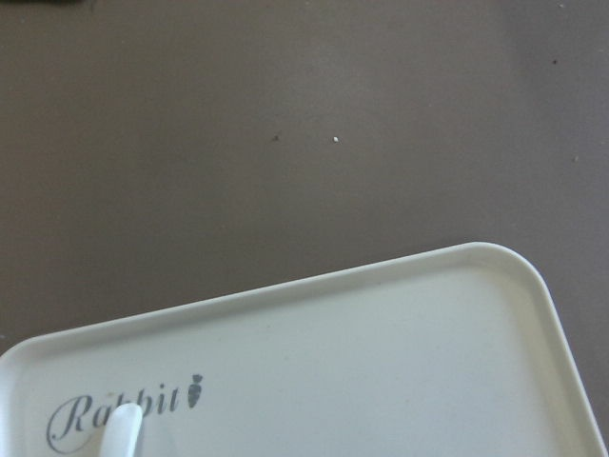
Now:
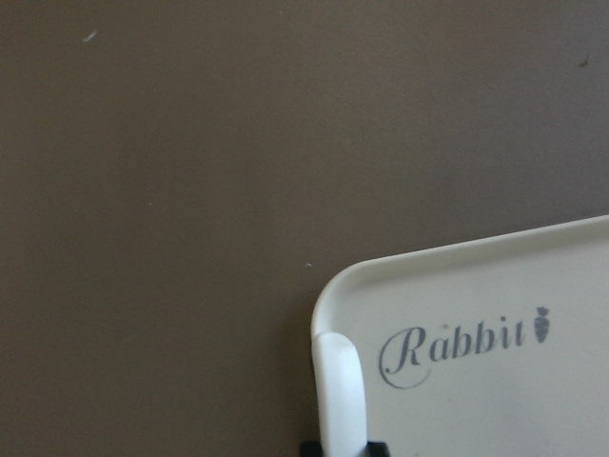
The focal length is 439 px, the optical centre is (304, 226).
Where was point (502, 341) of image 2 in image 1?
[158, 407]
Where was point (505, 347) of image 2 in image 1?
[160, 413]
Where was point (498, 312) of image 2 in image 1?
[158, 380]
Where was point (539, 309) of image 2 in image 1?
[194, 377]
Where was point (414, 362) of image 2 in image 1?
[78, 428]
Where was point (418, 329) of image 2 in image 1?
[86, 397]
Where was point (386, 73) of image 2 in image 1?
[98, 158]
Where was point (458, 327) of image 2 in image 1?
[121, 395]
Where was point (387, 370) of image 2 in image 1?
[53, 437]
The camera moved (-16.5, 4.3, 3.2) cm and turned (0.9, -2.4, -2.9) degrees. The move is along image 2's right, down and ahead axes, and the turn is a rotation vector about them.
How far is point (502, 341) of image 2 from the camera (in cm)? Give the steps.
Same point in image 1: (158, 407)
Lens distortion: small
Corrected for the turn = (158, 407) rotated by (-0.9, 2.4, 2.9) degrees = (168, 406)
Shift in x = 168 − 502 = -334 px
Pixels from centre = 168 − 304 = -136 px
Depth = (focal length × move right − pixels from centre × move ahead) ÷ shift = (439 × (-16.5) − (-136) × 3.2) ÷ (-334) = (-7243.5 − (-435.2)) ÷ (-334) = -6808.3 ÷ (-334) = 20.4 cm
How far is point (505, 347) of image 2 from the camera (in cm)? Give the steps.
Same point in image 1: (160, 413)
Lens distortion: small
Corrected for the turn = (160, 413) rotated by (-0.9, 2.4, 2.9) degrees = (170, 412)
Shift in x = 170 − 505 = -335 px
Pixels from centre = 170 − 304 = -134 px
Depth = (focal length × move right − pixels from centre × move ahead) ÷ shift = (439 × (-16.5) − (-134) × 3.2) ÷ (-335) = (-7243.5 − (-428.8)) ÷ (-335) = -6814.7 ÷ (-335) = 20.3 cm
